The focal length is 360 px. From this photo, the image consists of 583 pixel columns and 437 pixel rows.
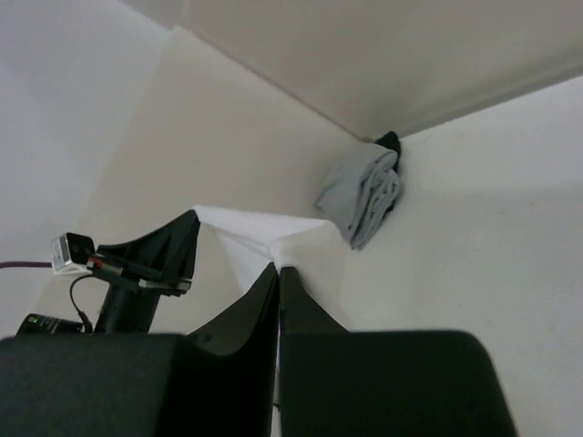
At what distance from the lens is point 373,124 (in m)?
0.906

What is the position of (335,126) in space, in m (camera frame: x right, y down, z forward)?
(0.117, -0.264, 0.987)

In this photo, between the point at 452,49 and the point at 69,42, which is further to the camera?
the point at 69,42

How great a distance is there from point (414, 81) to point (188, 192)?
0.528 meters

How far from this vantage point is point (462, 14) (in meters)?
0.512

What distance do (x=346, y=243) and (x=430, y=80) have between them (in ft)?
1.289

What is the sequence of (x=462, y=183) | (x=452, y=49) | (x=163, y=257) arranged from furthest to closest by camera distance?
(x=462, y=183)
(x=452, y=49)
(x=163, y=257)

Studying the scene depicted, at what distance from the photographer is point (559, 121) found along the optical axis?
0.513 m

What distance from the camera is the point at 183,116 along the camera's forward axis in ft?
2.642

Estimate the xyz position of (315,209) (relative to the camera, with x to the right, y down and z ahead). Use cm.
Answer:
(6.0, -3.2, 95.4)

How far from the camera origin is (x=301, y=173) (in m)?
0.935

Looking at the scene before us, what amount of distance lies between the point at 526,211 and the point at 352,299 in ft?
1.244

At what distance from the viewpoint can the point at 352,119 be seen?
924 mm

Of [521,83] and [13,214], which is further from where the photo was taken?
[13,214]

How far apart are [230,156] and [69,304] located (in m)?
0.458

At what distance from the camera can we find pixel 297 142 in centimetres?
93.3

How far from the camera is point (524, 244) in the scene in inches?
19.06

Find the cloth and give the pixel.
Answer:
[260,228]
